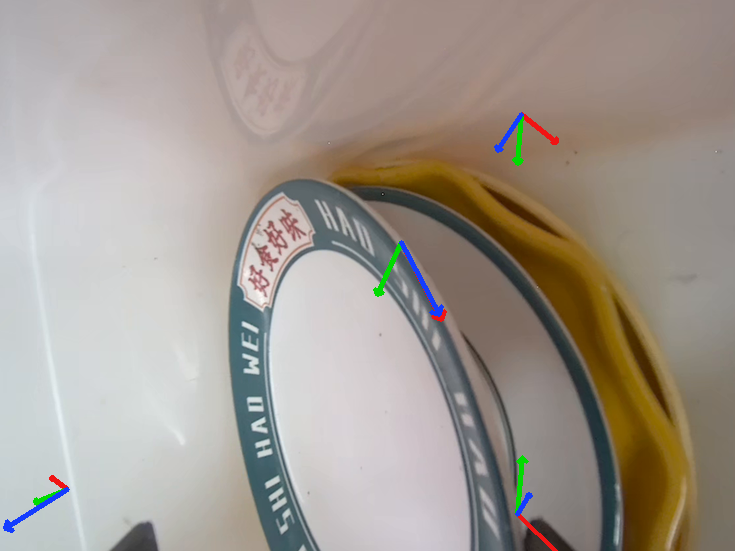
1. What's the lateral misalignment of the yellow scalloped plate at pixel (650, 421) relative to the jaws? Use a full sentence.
The left/right gap between the gripper fingers and the yellow scalloped plate at pixel (650, 421) measures 8.0 cm right.
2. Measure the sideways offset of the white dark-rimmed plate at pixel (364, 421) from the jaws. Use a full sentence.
The arm's lateral step to align the jaws with the white dark-rimmed plate at pixel (364, 421) is 1.2 cm right.
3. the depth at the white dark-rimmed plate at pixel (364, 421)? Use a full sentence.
The distance from the camera to the white dark-rimmed plate at pixel (364, 421) is 16.1 cm.
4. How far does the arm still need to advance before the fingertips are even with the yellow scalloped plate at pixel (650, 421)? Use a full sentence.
The gripper's remaining advance to be level with the yellow scalloped plate at pixel (650, 421) is 2.3 cm.
